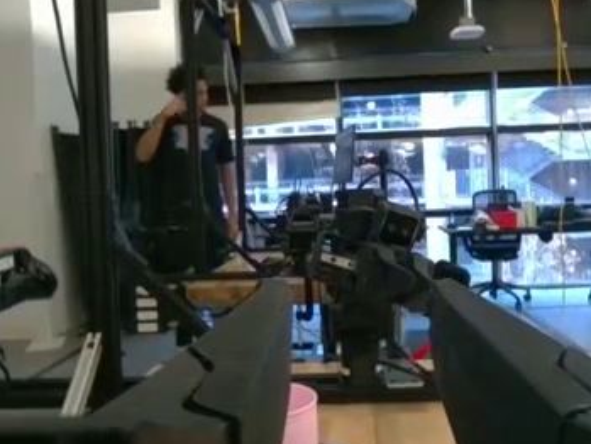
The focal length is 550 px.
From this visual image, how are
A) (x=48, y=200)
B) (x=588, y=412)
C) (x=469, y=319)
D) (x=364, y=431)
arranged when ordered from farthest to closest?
(x=48, y=200)
(x=364, y=431)
(x=469, y=319)
(x=588, y=412)

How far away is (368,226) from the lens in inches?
25.46

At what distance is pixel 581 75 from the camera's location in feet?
14.774

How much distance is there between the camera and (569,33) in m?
4.479

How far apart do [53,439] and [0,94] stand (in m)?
4.168

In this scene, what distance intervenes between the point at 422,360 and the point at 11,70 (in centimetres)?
367.8

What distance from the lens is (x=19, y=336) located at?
144.65 inches

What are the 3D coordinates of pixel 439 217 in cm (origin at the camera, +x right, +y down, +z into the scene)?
(121.2, -3.7, 458.7)

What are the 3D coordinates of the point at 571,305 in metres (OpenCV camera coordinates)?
(2.163, 0.656, 4.215)

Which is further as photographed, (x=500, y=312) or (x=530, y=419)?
(x=500, y=312)

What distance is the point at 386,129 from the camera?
472.5 cm

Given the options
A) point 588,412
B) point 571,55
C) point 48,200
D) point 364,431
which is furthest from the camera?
point 571,55

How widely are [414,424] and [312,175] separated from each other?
13.735 feet

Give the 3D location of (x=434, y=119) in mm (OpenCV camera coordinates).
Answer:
(1194, -880, 4673)

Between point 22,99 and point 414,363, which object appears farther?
point 22,99

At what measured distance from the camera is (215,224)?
2.060m

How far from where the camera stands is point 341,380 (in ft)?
2.545

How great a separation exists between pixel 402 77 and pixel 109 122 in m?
4.248

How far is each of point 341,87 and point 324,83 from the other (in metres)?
0.150

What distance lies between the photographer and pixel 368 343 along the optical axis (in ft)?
2.486

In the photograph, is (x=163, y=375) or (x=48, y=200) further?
(x=48, y=200)

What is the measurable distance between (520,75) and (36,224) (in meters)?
3.909

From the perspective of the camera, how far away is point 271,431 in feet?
0.270
